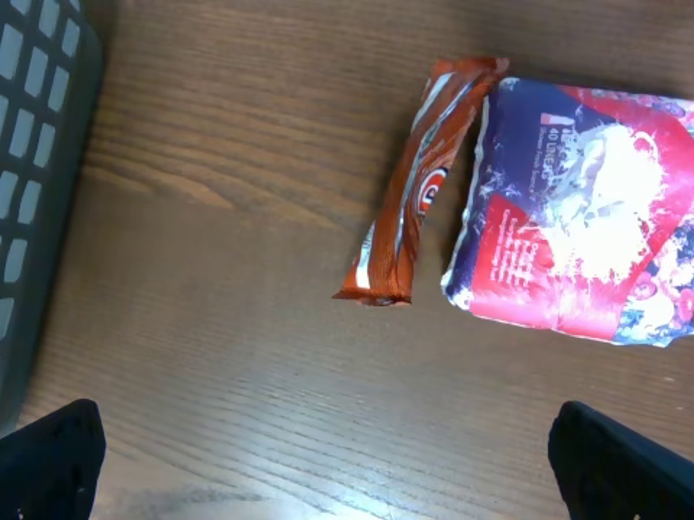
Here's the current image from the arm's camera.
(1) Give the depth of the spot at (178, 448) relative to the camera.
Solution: Estimated at 31.2cm.
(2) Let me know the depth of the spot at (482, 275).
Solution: Estimated at 25.4cm.
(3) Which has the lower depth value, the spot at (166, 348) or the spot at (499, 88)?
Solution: The spot at (499, 88) is nearer.
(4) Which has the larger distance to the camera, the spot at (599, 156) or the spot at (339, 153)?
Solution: The spot at (339, 153), I'd say.
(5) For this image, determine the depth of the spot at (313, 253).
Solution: Close to 31.8cm.
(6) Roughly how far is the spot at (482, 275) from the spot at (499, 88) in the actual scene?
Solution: 10.8cm
